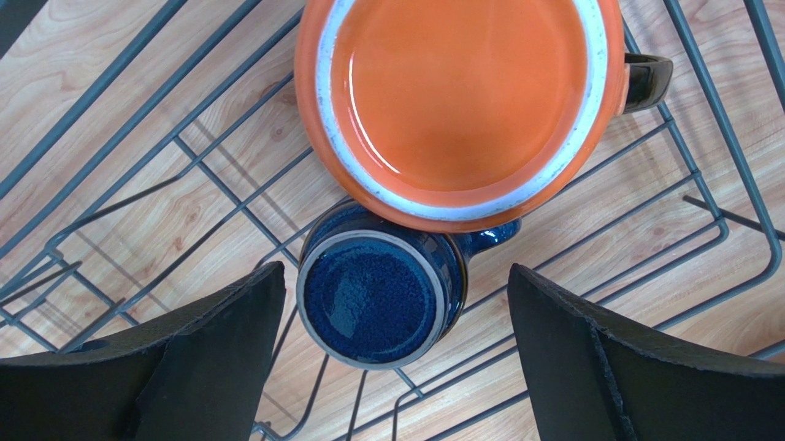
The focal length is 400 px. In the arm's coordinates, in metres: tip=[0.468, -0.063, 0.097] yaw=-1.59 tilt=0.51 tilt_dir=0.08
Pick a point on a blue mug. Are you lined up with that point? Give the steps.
Blue mug: at (373, 299)
Going straight down, the gripper lands at: (396, 274)
Error right in the image ≈ -0.006 m
Error up in the image ≈ 0.002 m
Image right, in the arm's axes = (cos(yaw), sin(yaw)) = (cos(-1.59), sin(-1.59)) = (-0.019, -1.000)
Image up, in the arm's axes = (-sin(yaw), cos(yaw)) = (1.000, -0.019)
Move = error right × image right + error up × image up = -0.006 × (-0.019, -1.000) + 0.002 × (1.000, -0.019) = (0.002, 0.006) m
New position = tip + move = (0.468, -0.063) + (0.002, 0.006) = (0.470, -0.057) m
Distance to move = √(0.002² + 0.006²) = 0.006 m
Lined up (within 0.02 m)? 0.006 < 0.02, so yes
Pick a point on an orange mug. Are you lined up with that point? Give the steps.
Orange mug: at (460, 92)
Going straight down, the gripper lands at: (396, 274)
Error right in the image ≈ 0.018 m
Error up in the image ≈ 0.067 m
Image right, in the arm's axes = (cos(yaw), sin(yaw)) = (cos(-1.59), sin(-1.59)) = (-0.019, -1.000)
Image up, in the arm's axes = (-sin(yaw), cos(yaw)) = (1.000, -0.019)
Move = error right × image right + error up × image up = 0.018 × (-0.019, -1.000) + 0.067 × (1.000, -0.019) = (0.067, -0.019) m
New position = tip + move = (0.468, -0.063) + (0.067, -0.019) = (0.535, -0.082) m
Distance to move = √(0.067² + (-0.019)²) = 0.070 m
Lined up (within 0.02 m)? 0.070 ≥ 0.02, so no
